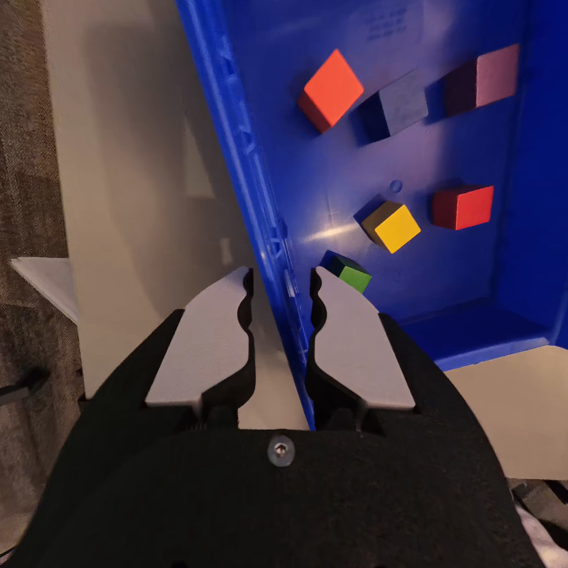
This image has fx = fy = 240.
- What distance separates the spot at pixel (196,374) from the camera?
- 6.9 cm or so.
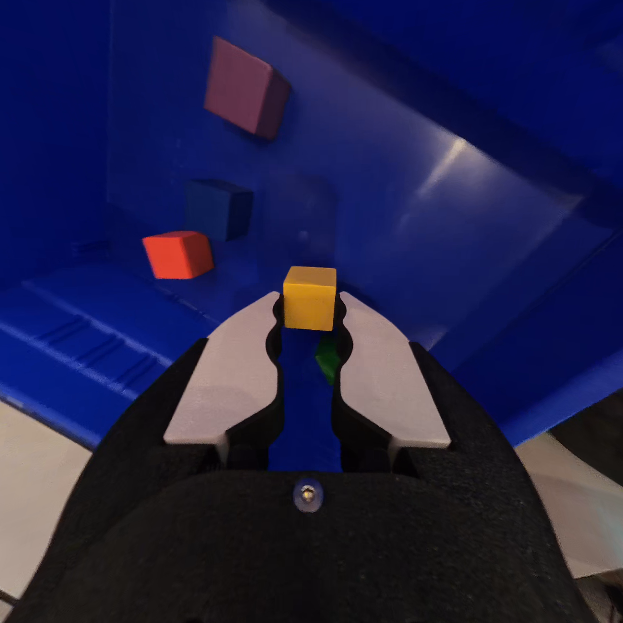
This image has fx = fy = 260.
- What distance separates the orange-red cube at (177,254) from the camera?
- 15.1 cm or so.
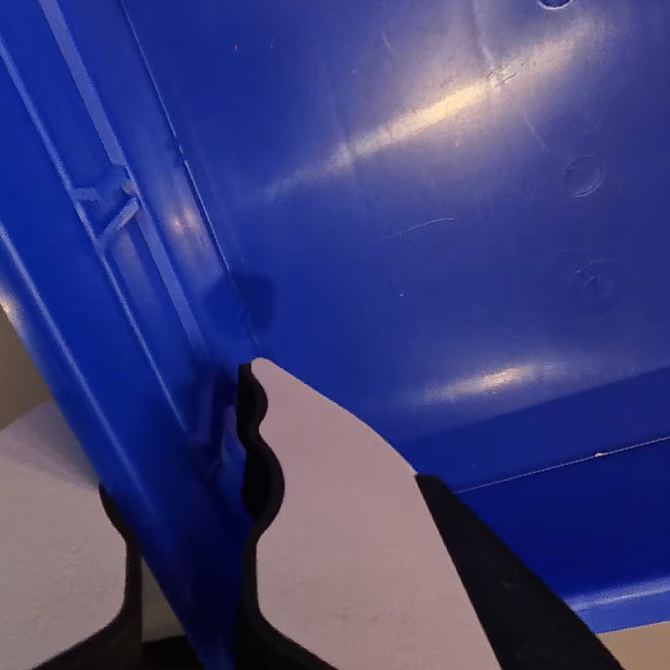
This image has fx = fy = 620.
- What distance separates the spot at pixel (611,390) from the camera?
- 20.4 cm or so.
